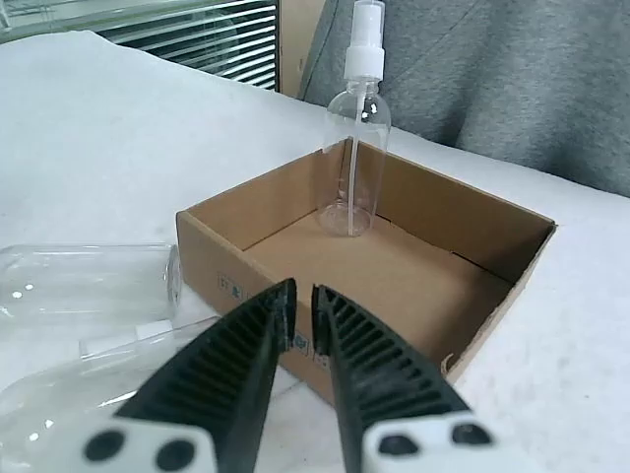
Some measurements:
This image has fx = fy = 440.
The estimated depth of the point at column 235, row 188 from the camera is 26.4 cm.
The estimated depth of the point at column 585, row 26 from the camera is 34.3 cm.
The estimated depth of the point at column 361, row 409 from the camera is 8.6 cm.
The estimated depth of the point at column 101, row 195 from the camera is 33.8 cm.
